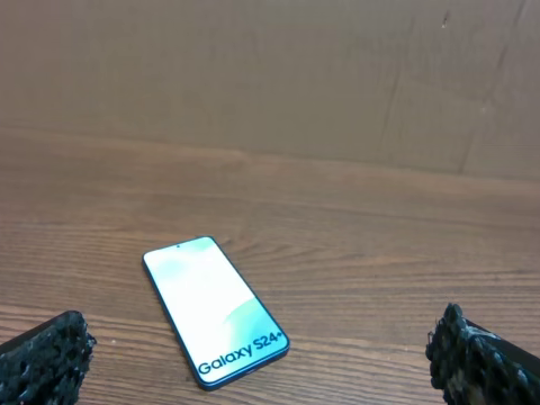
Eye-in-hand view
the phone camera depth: 11 inches
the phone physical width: 3 inches
